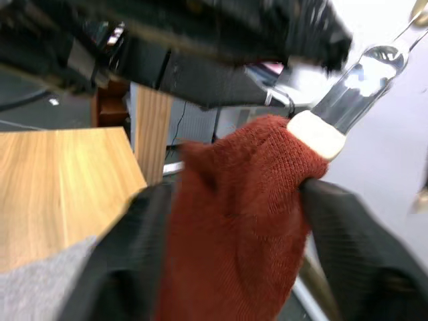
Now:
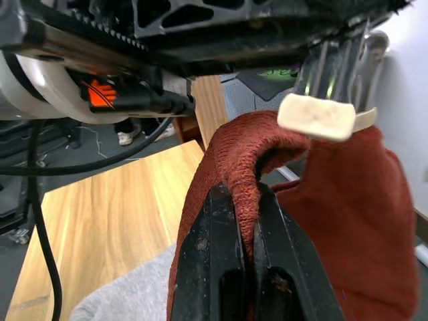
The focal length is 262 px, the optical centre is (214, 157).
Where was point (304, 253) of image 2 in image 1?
on the gripper
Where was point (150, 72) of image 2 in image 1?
moved
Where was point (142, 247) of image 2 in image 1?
[26, 242]
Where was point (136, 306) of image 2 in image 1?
out of view
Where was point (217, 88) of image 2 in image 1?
hidden
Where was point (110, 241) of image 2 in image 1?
out of view
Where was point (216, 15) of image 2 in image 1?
moved
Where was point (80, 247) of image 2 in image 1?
out of view
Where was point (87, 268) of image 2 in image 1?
out of view
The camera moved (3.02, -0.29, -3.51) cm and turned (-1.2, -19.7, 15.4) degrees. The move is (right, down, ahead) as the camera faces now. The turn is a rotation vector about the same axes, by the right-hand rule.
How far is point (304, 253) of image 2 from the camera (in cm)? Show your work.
Match in image 1: it moves with the camera, so can't triangulate
Estimated depth ≈ 6.2 cm
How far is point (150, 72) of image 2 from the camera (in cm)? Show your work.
Match in image 1: it moved, so can't triangulate
Estimated depth ≈ 10.2 cm
